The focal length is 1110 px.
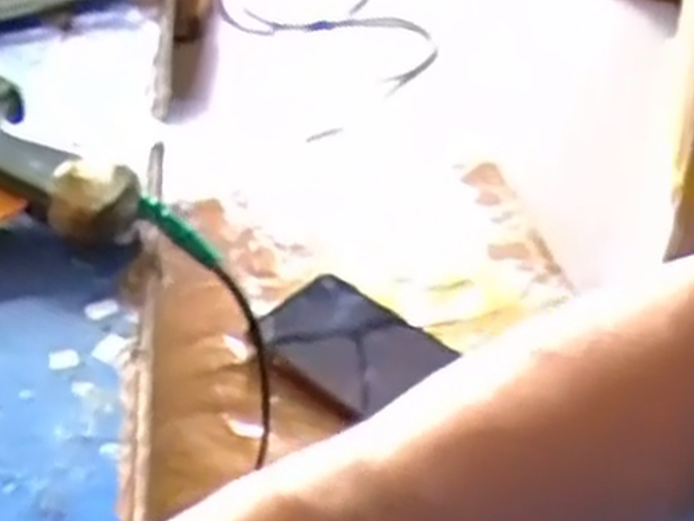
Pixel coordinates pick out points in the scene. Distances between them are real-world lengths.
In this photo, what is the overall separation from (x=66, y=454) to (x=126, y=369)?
0.045 meters

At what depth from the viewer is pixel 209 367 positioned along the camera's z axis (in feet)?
2.301

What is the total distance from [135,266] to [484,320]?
1.081 ft

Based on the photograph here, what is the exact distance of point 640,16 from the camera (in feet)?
6.723

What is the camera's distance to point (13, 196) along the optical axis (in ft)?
1.465

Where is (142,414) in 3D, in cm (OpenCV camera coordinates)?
(-7.2, 5.4, 38.4)

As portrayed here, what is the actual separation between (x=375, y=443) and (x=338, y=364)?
380 millimetres

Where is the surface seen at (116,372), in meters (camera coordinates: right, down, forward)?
(-0.084, 0.041, 0.399)

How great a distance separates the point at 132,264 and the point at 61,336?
4.8 cm

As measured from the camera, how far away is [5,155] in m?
0.453

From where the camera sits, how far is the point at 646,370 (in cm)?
30.1

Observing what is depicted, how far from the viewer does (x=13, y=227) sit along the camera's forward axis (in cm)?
46.1

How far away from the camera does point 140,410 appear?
386 mm

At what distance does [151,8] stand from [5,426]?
0.296 m

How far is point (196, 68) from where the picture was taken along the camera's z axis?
80.14 inches

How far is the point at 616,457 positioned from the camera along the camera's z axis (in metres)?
0.302

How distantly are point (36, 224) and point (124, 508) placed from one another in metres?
0.152

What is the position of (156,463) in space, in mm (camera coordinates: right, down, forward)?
(-113, 120, 647)
